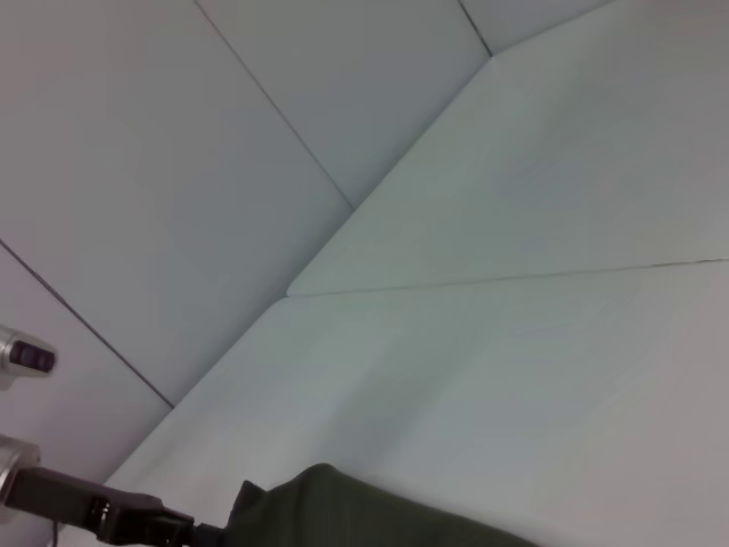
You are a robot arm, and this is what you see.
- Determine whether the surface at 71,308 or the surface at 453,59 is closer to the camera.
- Should be the surface at 71,308.
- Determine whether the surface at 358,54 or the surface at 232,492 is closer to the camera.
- Should be the surface at 232,492.
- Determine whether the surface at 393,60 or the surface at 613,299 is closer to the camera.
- Should be the surface at 613,299.
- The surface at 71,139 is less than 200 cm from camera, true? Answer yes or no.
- Yes
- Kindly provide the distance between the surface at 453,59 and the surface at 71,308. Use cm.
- About 72.6 cm.
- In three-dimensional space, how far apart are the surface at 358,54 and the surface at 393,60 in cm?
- roughly 6.9 cm
